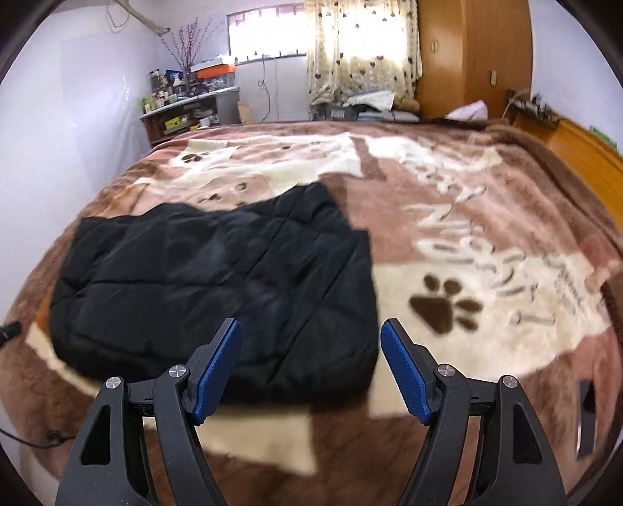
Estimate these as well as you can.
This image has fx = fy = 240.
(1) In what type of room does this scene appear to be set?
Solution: A bedroom
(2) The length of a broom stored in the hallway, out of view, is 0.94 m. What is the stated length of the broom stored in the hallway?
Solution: The stated length of the broom is 0.94 m.
(3) Please report the distance between the lens and the cluttered shelf at [182, 113]. (in centimeters) Answer in a sentence.
Solution: It's roughly 138.5 centimeters from the lens.
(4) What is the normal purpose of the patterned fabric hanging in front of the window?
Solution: Blocking light and providing privacy
(5) Estimate how far from the lens the blanket at [486, 241] is. (in centimeters) Tell me briefly.
Solution: Depth: 40.6 centimeters.
(6) distance camera the point at [257, 215]
(in centimeters) Answer in a sentence.
Solution: It's about 27.2 centimeters away.
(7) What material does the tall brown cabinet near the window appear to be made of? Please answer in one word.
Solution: Wood
